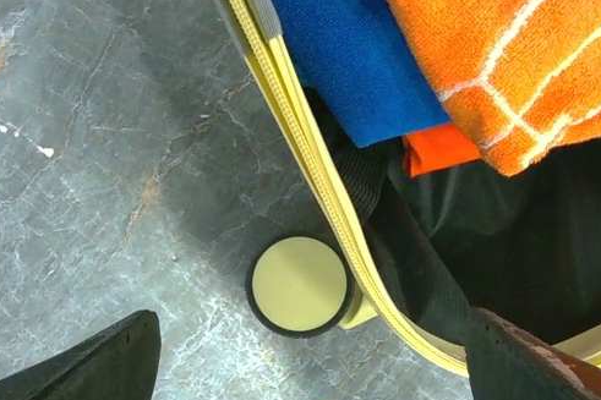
[request] How far forward is the caster wheel, measured from the fingertips along where the gripper points?
a: 6.2 inches
b: 3.0 inches
[reply] b
[request] The blue garment at 356,65 — how far ahead of the fingertips along the approach axis?
a: 4.8 inches
b: 9.4 inches
[reply] a
[request] Would lining up on the blue garment at 356,65 mean heading right?
a: Yes
b: No
[reply] a
[request] does the gripper's pointing line pass within 1.4 inches of the caster wheel
a: No
b: Yes
[reply] a
